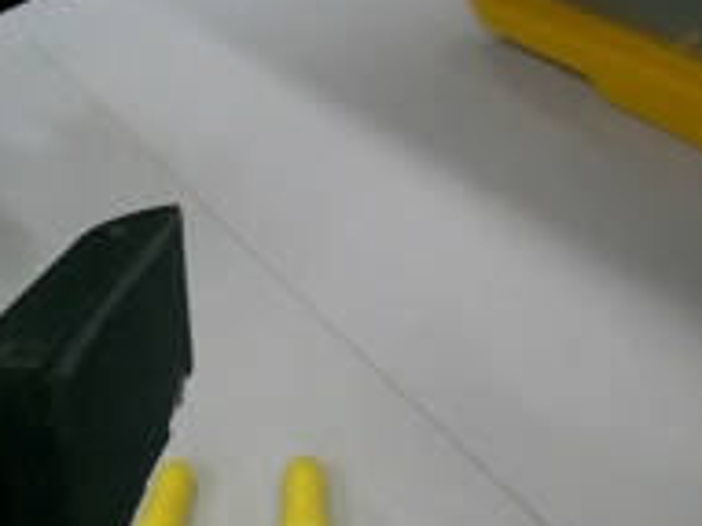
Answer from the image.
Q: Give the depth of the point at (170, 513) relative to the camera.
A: 21.6 cm
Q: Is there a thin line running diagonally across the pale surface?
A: Yes, there is.
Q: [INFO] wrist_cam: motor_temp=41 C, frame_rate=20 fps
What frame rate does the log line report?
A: 20 fps
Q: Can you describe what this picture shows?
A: A close, slightly blurry view of a pale surface with a thin dark line running across it, a black object on the left, two yellow rounded tips at the bottom and part of a yellow object in the top right corner.
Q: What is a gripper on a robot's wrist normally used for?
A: Grasping and moving objects.
